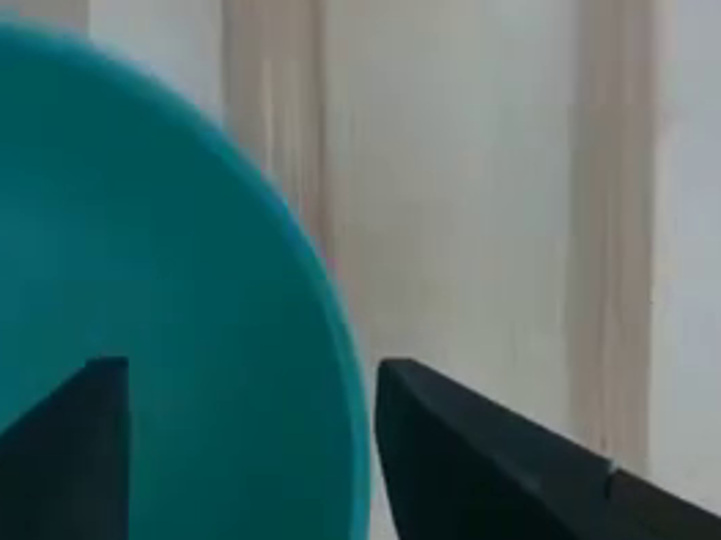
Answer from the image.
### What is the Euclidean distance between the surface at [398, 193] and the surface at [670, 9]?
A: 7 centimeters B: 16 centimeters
A

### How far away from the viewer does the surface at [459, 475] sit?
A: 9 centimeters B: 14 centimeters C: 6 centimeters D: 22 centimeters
A

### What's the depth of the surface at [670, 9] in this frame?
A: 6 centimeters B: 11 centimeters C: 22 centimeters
C

